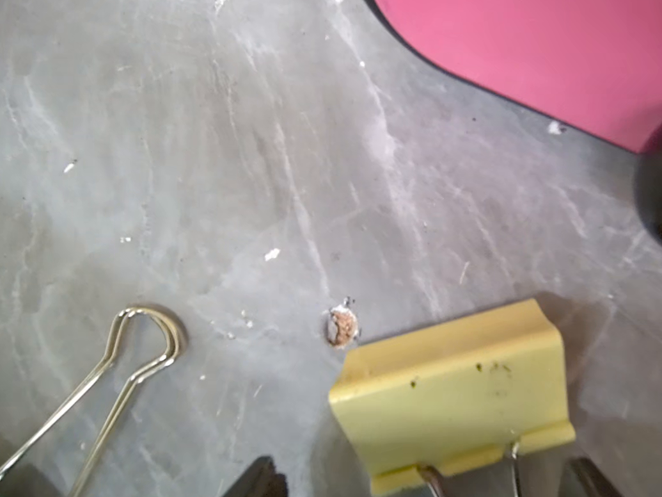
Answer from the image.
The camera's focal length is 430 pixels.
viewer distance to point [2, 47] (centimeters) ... 17.6
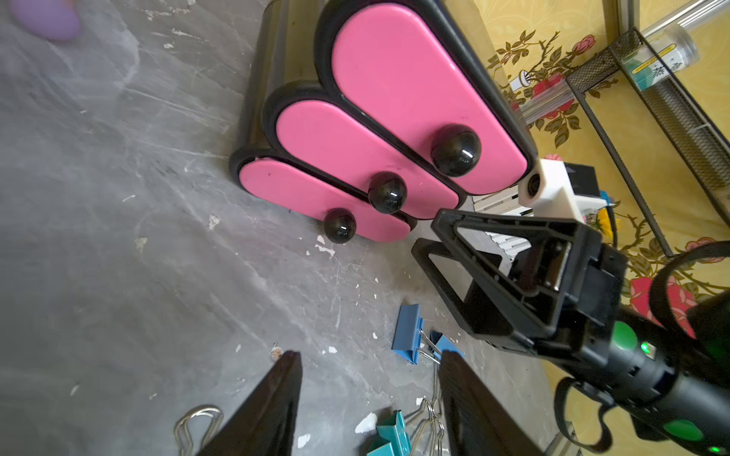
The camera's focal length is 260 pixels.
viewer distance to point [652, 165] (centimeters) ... 56.0
